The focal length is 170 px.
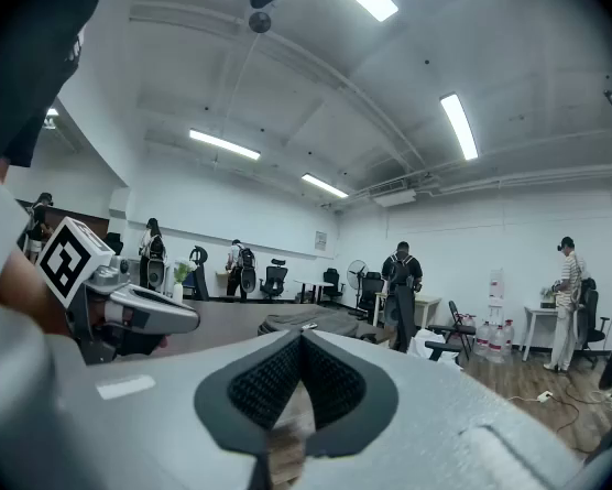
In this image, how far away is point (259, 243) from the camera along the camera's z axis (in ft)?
13.373

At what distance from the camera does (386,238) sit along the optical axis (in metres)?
3.952

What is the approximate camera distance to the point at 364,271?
4061 millimetres

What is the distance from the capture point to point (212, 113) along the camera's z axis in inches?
86.44

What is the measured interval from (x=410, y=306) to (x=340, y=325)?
35.94 inches

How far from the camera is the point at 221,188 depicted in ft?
11.840

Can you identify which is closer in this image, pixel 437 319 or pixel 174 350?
pixel 174 350

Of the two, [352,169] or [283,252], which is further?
[283,252]

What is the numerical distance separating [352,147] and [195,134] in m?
2.762

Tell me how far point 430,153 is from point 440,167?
0.406 m

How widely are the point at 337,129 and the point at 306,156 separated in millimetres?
974

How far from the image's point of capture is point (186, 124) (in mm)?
2313

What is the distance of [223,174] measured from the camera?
143.25 inches

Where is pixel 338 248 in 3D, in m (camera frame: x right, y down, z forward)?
(1.049, 0.103, 5.309)

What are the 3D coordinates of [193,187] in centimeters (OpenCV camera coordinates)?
(-255.9, -132.4, 325.1)

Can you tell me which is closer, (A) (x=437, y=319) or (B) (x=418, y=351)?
(B) (x=418, y=351)

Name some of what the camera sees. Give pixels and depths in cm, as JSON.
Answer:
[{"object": "bag", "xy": [307, 324], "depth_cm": 77.3}]

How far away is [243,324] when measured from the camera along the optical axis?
73.8 centimetres
